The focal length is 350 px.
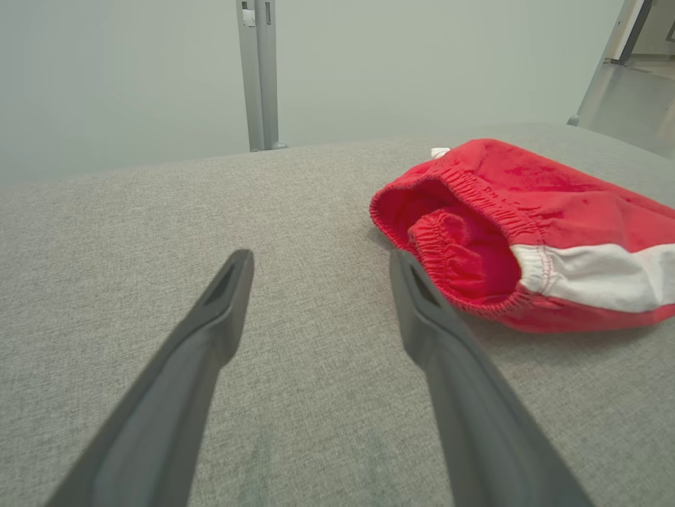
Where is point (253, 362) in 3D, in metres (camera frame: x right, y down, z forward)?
(-0.044, 0.057, 0.179)

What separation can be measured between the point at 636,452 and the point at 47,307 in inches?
12.84

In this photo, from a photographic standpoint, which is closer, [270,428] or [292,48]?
[270,428]

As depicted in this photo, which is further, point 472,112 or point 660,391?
point 472,112

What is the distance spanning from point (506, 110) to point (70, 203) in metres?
1.031

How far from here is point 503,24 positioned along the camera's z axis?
0.797 meters

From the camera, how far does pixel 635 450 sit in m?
0.173

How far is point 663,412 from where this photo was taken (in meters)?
0.189

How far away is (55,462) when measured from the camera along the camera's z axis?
0.135 m

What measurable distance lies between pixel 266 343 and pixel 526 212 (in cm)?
15.2

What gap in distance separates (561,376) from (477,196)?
108 millimetres

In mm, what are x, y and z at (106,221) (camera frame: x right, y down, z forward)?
(-186, -26, 262)

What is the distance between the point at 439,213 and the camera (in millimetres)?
206

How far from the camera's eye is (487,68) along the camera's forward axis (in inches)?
33.54

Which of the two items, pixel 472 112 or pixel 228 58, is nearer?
pixel 228 58

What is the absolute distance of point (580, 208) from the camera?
18.9cm

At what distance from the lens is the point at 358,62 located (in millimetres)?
715
